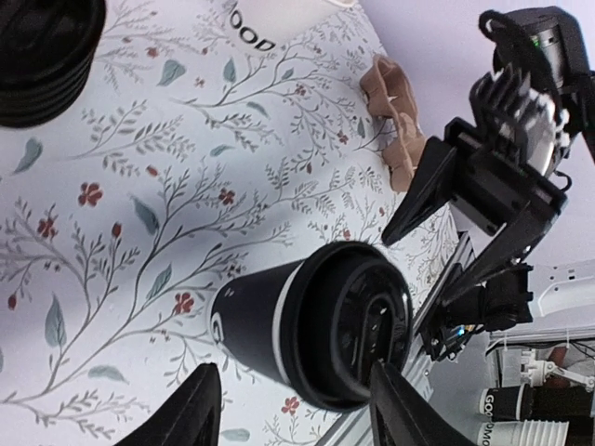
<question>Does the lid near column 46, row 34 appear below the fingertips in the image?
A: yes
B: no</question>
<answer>B</answer>
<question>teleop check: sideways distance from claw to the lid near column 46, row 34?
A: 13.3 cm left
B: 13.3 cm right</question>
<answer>A</answer>
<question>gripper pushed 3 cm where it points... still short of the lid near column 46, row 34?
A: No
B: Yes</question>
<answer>B</answer>
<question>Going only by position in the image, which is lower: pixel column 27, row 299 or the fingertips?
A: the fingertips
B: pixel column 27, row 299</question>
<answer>A</answer>
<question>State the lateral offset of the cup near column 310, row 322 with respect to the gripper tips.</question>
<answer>0.6 cm right</answer>
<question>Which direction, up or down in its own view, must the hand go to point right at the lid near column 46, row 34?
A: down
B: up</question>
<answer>B</answer>
